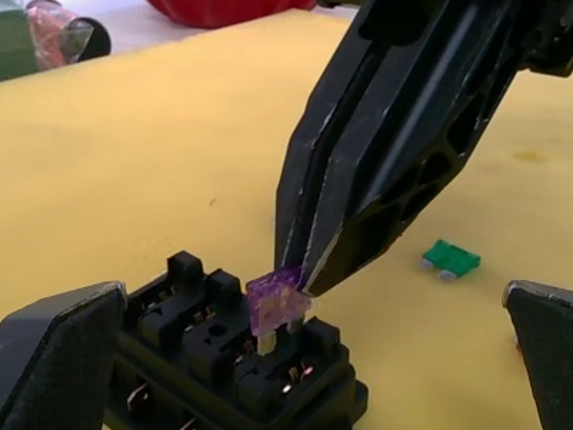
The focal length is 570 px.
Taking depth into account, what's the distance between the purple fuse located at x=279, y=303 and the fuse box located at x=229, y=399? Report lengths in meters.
0.025
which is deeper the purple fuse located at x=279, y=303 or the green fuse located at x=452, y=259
green fuse
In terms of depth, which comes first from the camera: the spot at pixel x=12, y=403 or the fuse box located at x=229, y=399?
spot at pixel x=12, y=403
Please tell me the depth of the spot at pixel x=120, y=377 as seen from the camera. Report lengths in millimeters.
147
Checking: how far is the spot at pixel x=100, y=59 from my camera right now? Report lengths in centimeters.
52.5
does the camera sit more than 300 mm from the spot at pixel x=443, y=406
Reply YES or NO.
NO
